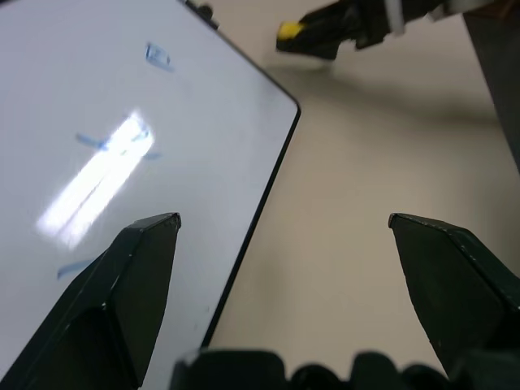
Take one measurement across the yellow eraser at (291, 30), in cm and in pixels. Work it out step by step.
Physical span ≈ 2.3 cm
Edges: (278, 30), (300, 30)
Span in the image = 300 - 278 = 22 px
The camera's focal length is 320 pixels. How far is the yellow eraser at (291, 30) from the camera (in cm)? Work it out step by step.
Distance from the camera = focal length × physical span / span in the image = 320 × 2.3 / 22 = 33.5 cm
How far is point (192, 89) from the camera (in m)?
0.246
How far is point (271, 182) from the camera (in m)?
0.254
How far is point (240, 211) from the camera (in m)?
0.225
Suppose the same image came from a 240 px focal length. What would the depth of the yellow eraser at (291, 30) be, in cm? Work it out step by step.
Distance from the camera = focal length × physical span / span in the image = 240 × 2.3 / 22 = 25.1 cm
